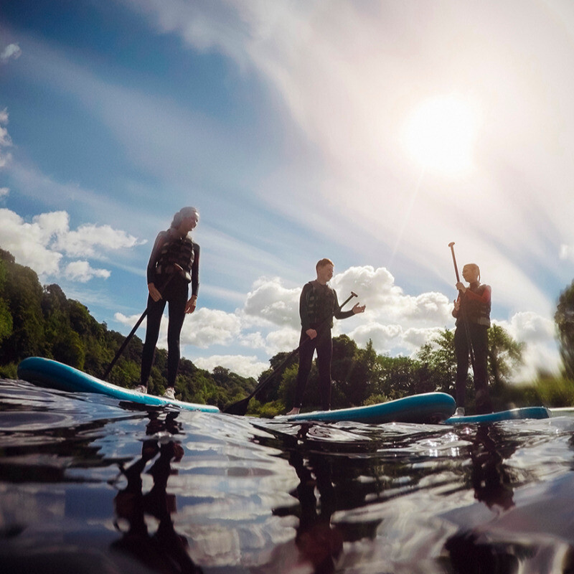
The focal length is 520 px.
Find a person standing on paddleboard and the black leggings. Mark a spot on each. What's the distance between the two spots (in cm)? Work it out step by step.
Person standing on paddleboard: pixel (171, 292), depth ≈ 490.7 cm
Black leggings: pixel (173, 328), depth ≈ 483.4 cm
Gap across the image ≈ 33.8 cm
Depth gap = 490.7 - 483.4 = 7.3 cm
Distance = sqrt(gap across the image^2 + depth gap^2) = sqrt(33.8^2 + 7.3^2) = 34.6 cm
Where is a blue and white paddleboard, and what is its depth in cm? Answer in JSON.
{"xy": [91, 384], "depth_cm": 385.7}
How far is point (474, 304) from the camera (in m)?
5.801
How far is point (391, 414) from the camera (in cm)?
418.6
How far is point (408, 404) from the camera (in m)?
4.200
